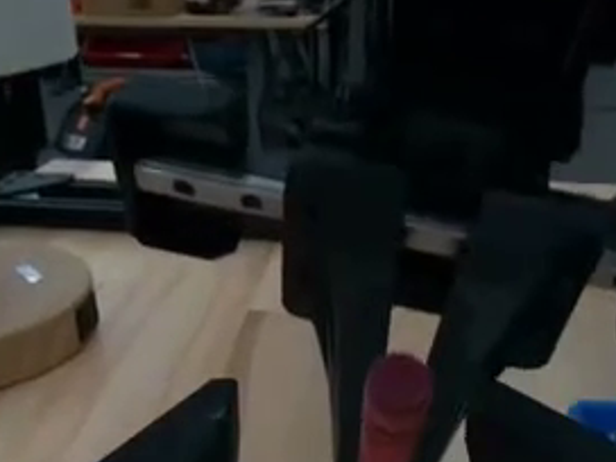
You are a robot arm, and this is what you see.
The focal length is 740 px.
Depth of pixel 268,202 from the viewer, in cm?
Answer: Approx. 20.5 cm
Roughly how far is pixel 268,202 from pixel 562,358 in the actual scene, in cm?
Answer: Approx. 29.6 cm
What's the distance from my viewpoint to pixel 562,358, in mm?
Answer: Approx. 437 mm
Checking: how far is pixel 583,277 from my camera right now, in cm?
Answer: Approx. 17.6 cm
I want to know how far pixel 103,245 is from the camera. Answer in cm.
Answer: Approx. 59.1 cm
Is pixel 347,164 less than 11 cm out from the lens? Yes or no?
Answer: No
